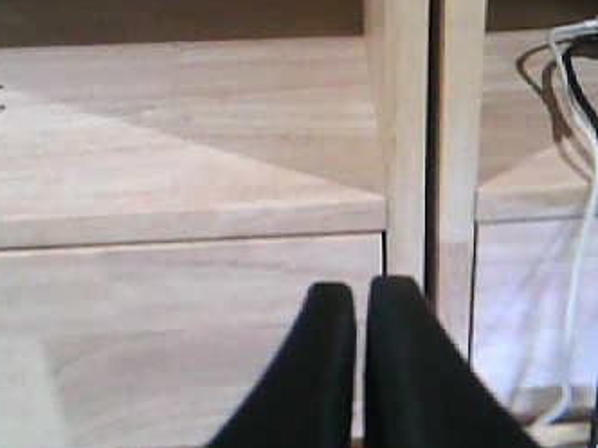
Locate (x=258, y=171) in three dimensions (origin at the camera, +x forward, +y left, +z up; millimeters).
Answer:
(415, 19, 24)

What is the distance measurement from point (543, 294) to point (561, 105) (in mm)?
101

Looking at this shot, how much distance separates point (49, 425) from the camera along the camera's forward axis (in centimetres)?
47.8

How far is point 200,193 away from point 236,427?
1.062ft

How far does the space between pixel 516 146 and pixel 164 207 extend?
0.555 feet

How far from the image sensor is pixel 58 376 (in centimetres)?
45.6

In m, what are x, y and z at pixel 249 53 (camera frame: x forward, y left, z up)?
(0.517, 0.029, 0.100)

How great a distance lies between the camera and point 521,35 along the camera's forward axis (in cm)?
52.9

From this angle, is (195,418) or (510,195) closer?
(510,195)

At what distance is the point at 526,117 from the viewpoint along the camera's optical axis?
447 millimetres

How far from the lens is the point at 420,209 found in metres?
0.397

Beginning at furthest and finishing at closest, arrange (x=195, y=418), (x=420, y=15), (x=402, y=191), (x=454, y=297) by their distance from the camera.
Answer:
(x=195, y=418) > (x=454, y=297) > (x=402, y=191) > (x=420, y=15)

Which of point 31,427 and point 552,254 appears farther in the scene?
point 31,427

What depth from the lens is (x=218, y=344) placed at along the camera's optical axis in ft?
1.460

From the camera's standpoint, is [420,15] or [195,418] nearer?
[420,15]

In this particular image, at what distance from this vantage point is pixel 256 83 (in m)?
0.484

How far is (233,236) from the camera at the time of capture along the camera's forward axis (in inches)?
16.04

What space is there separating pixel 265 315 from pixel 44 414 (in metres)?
0.128

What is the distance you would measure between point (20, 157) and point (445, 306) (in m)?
0.217

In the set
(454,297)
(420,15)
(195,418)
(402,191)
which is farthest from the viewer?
(195,418)

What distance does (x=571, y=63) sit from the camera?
19.40 inches

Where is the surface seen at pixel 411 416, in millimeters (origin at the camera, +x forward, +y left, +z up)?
(84, -10, -18)

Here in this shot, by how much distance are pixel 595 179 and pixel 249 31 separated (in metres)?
0.242
